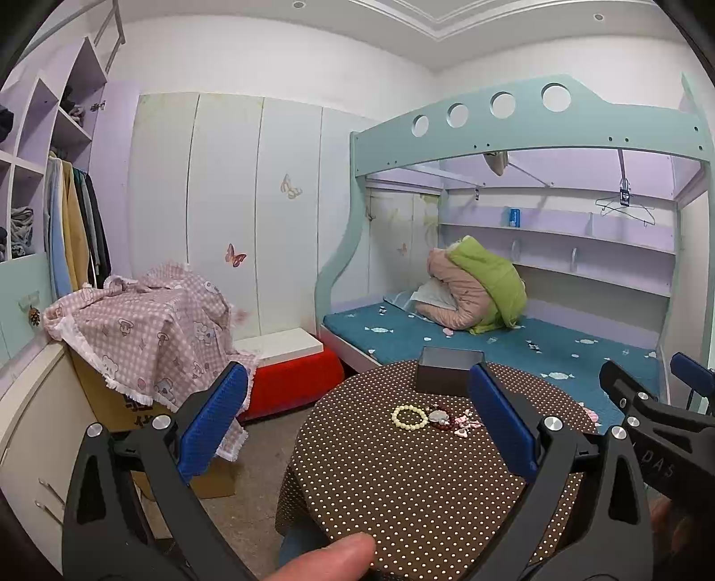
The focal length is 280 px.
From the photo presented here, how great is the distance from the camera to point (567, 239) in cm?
137.0

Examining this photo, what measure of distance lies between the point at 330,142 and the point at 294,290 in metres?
0.99

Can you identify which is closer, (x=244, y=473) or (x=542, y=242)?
(x=244, y=473)

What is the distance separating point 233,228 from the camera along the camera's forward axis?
1399mm

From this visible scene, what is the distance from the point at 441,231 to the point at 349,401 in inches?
80.06

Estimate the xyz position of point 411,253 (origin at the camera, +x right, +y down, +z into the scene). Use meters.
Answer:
(0.426, -0.275, 2.155)

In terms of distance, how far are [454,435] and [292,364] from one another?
43.25 inches

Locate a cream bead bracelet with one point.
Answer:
[409,417]

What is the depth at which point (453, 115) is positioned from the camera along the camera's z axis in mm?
1053

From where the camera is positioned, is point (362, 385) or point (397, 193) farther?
point (397, 193)

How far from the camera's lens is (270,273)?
5.163ft

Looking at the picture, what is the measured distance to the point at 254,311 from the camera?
1.56 metres

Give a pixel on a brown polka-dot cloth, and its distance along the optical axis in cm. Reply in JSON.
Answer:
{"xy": [402, 491], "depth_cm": 29.9}

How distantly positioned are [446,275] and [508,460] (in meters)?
1.67

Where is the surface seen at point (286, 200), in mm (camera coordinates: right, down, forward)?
(-424, -519, 1539)

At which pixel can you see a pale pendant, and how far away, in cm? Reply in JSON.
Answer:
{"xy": [436, 416], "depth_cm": 44.5}

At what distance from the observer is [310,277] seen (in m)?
1.72

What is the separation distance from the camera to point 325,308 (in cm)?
180.2

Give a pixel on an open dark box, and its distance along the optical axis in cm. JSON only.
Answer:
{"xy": [449, 369], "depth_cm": 51.2}

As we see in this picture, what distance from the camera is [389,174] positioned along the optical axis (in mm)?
1845

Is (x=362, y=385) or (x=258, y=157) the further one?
(x=258, y=157)
